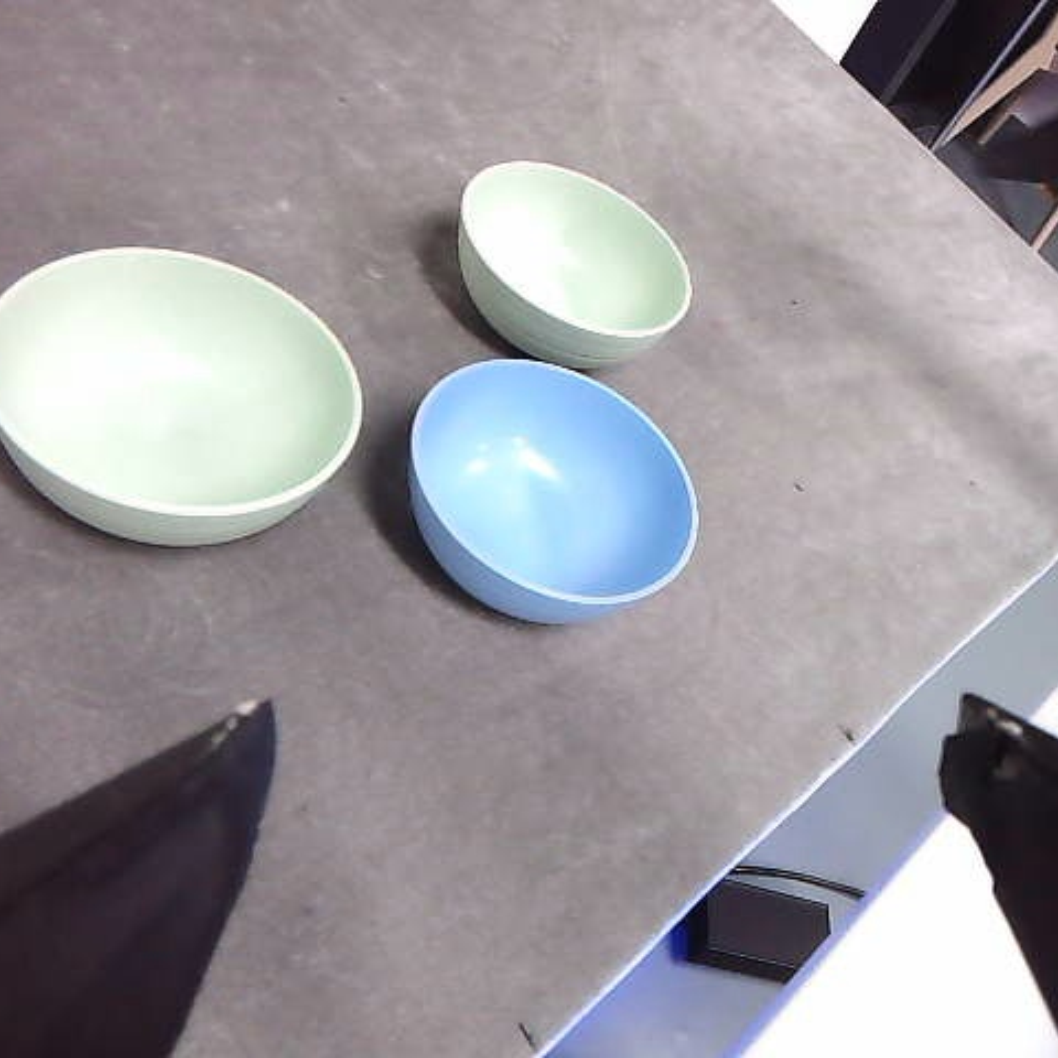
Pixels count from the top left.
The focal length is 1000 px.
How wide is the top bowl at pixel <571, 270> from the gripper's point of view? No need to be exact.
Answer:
I'd estimate 14 centimetres.
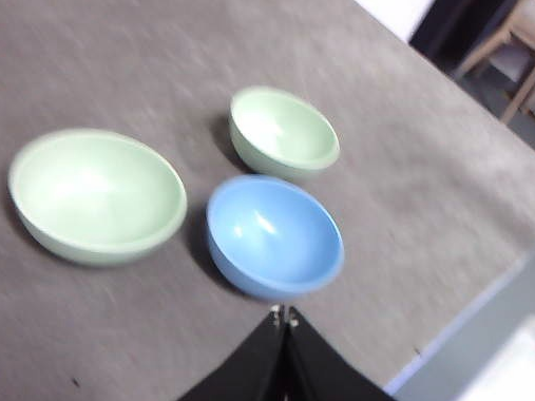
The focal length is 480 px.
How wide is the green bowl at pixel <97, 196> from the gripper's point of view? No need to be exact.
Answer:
I'd estimate 14 centimetres.
